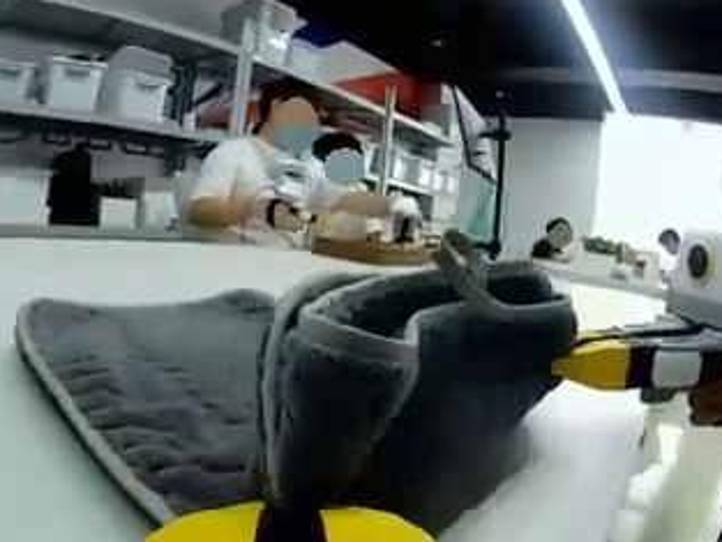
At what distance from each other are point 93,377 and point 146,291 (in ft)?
1.159

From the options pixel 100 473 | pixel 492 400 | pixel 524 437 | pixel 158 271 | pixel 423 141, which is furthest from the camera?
pixel 423 141

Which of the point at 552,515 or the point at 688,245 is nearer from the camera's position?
the point at 552,515

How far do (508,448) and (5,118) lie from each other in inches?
115.39

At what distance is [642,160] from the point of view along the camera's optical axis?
5.054 m

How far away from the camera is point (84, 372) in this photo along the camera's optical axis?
0.210 metres

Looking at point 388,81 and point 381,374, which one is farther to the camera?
point 388,81

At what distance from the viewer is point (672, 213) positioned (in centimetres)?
483.8

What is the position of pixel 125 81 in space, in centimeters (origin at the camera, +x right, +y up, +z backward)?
(-114.3, 96.6, -212.6)

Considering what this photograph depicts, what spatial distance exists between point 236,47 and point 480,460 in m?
2.958

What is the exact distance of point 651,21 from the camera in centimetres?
356.6

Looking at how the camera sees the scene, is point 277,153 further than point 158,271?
Yes

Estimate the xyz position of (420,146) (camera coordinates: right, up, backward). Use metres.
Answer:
(0.687, 1.371, -5.317)

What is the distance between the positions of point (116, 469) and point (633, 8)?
483.1cm

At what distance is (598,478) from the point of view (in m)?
0.215

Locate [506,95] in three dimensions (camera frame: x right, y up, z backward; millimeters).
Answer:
(1875, 2174, -5725)

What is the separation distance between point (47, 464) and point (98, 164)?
3.070m

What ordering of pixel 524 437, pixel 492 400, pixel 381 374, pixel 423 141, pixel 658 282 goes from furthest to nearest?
pixel 423 141
pixel 658 282
pixel 524 437
pixel 492 400
pixel 381 374

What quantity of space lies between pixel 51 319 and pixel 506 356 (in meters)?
0.266

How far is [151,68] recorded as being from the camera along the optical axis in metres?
2.275

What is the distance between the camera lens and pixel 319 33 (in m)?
4.267

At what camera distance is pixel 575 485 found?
206mm

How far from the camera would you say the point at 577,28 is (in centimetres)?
333.7
